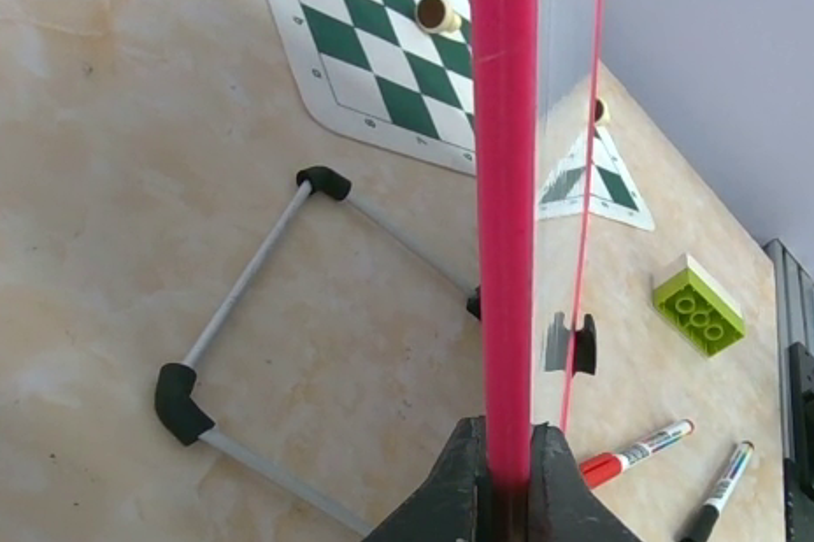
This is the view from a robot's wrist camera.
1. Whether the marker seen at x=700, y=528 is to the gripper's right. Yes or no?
yes
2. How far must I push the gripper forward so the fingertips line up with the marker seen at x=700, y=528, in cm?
Around 10.7 centimetres forward.
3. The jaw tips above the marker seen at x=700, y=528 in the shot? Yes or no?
Yes.
